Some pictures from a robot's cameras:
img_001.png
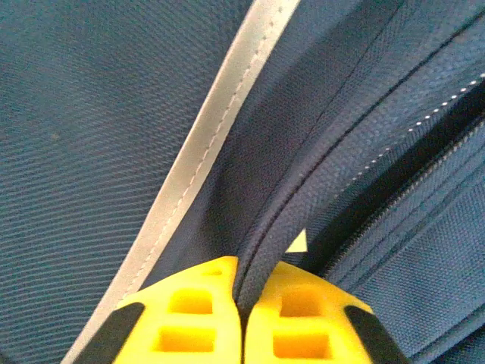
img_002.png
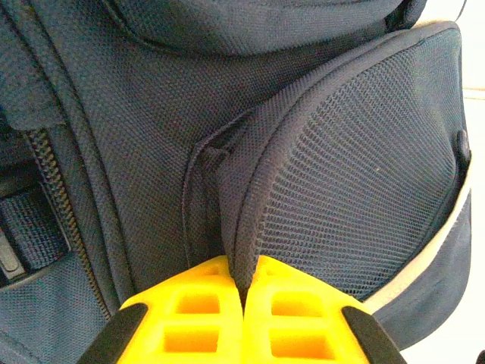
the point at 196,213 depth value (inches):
3.8
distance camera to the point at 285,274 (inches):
3.0
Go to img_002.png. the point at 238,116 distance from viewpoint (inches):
3.8
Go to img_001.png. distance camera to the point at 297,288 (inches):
2.8
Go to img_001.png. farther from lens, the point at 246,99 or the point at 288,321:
point at 246,99
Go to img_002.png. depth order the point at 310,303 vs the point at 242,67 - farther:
point at 242,67
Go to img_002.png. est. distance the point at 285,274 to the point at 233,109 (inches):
2.1
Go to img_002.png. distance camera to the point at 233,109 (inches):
3.7
